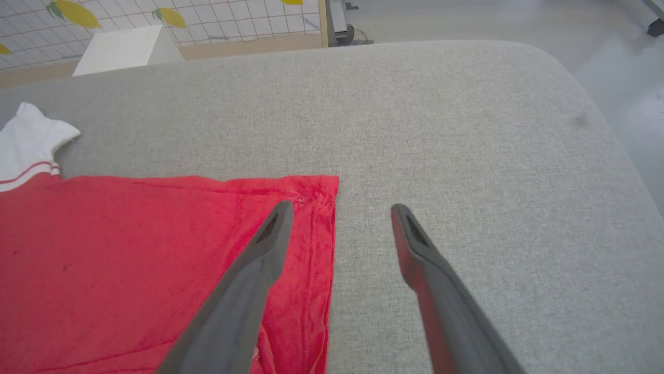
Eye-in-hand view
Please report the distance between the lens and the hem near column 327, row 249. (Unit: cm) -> 20.3 centimeters, roughly.
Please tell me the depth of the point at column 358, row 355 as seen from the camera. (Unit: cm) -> It's roughly 17.9 centimeters from the lens.
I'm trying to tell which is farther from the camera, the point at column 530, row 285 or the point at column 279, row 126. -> The point at column 279, row 126, it's more distant.
